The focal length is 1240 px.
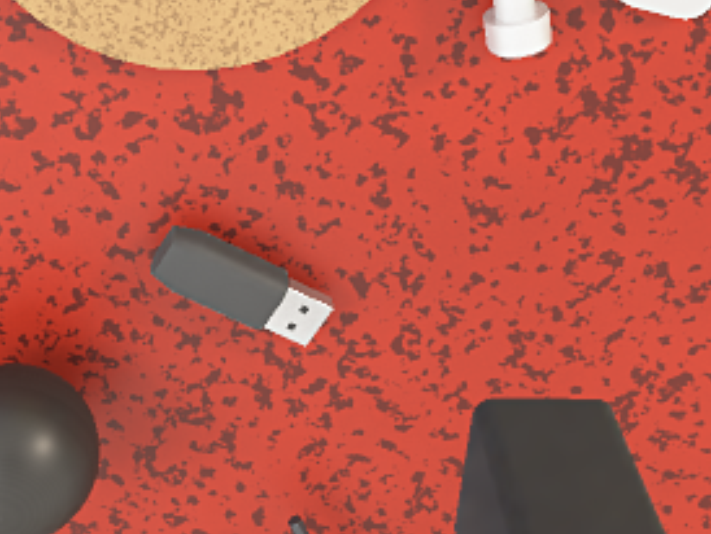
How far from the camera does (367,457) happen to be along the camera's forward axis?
31.2 centimetres

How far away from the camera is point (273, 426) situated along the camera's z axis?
0.995ft

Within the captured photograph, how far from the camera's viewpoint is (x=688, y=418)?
31.4 cm

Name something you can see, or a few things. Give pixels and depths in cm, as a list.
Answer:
- USB stick [240, 283]: 26.7 cm

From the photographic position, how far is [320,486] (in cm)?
31.5
